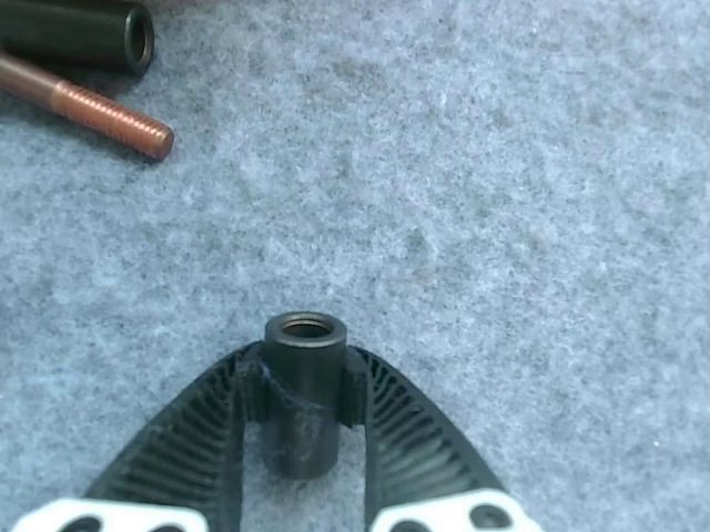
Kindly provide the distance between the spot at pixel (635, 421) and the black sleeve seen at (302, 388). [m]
0.086 m.
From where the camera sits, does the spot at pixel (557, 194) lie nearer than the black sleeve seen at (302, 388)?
No.
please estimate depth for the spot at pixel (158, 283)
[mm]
131 mm.
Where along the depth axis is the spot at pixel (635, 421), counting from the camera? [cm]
12.7 cm.
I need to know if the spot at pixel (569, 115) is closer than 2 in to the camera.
No.
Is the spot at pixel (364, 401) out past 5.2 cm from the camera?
Yes.
